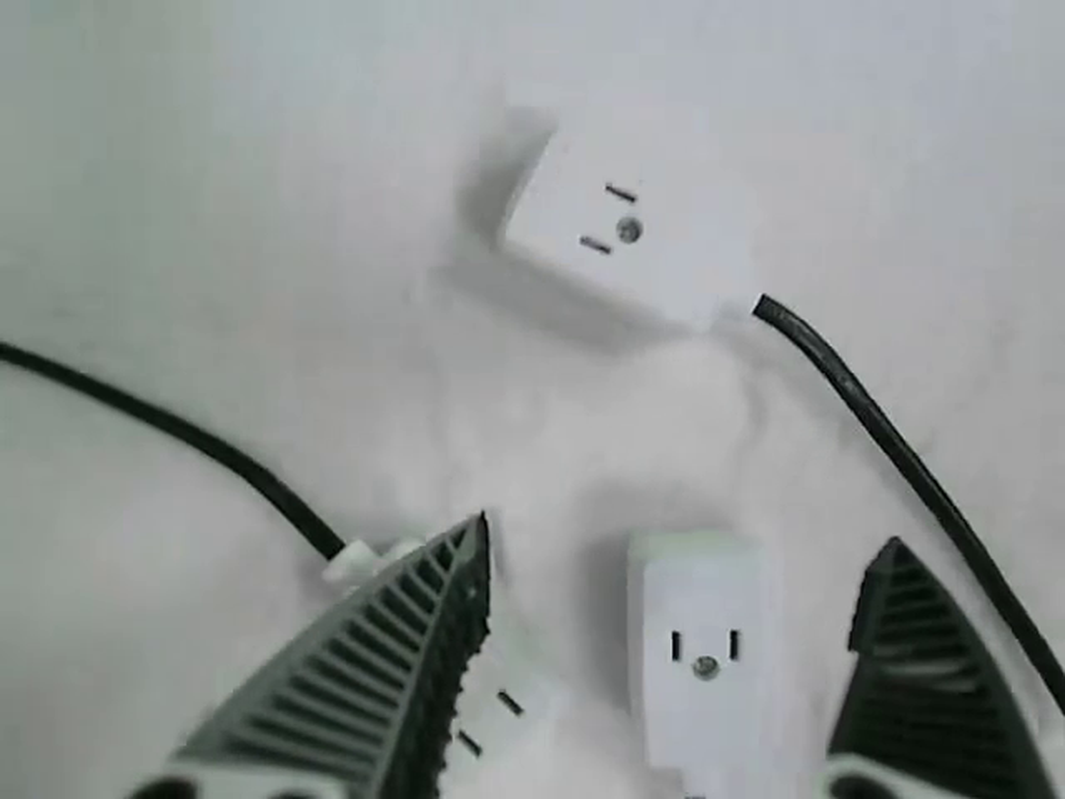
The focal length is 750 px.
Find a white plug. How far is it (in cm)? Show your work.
Position in the image: (693, 581)
Opposite edges: (629, 666), (761, 663)
Span in the image = sqrt((761 - 629)**2 + (666 - 663)**2) = 132 px
Actual span ~ 2.7 cm
Distance = focal length * actual span / span in the image = 750 * 2.7 / 132 = 15.3 cm
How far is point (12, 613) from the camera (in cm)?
17.5
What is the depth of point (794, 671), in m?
0.178
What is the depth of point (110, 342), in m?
0.177
